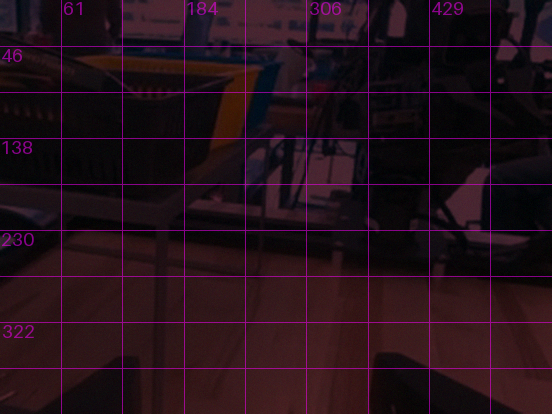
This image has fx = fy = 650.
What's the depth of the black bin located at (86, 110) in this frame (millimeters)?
About 322mm
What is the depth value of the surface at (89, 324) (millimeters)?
About 523mm
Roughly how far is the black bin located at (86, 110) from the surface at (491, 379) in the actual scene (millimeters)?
About 361mm
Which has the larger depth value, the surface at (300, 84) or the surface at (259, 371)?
The surface at (300, 84)
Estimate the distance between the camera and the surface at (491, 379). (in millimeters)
About 500mm
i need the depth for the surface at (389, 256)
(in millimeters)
About 709mm
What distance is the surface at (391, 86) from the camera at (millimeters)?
About 547mm
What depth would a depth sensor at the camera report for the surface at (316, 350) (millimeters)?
About 520mm
